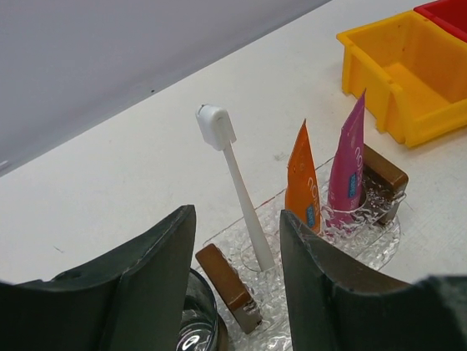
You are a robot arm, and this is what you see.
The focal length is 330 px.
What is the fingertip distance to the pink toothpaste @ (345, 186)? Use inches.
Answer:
5.8 inches
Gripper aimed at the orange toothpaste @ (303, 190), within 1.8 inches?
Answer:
no
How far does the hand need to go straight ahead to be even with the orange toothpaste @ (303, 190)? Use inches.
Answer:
2.5 inches
